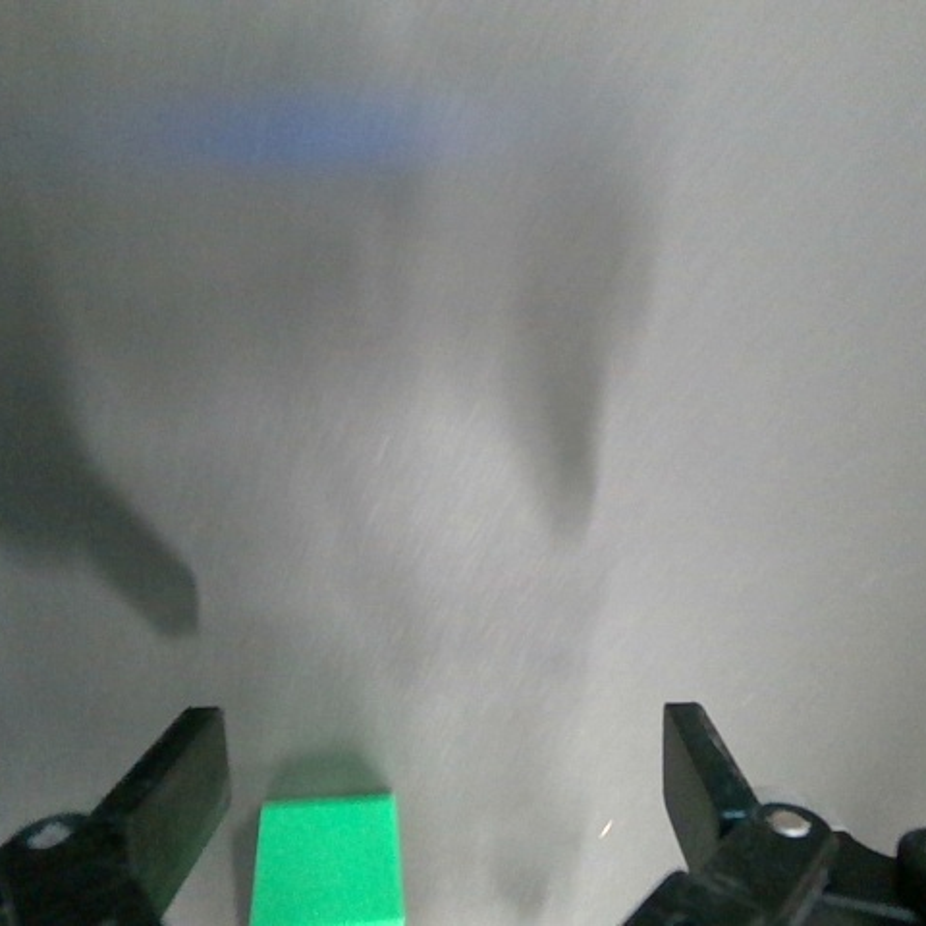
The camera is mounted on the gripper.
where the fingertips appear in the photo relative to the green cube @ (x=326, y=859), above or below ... above
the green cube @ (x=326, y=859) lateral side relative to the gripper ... left
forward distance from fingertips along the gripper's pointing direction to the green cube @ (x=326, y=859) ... 9mm
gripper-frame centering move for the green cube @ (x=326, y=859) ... 29mm to the left and 31mm down
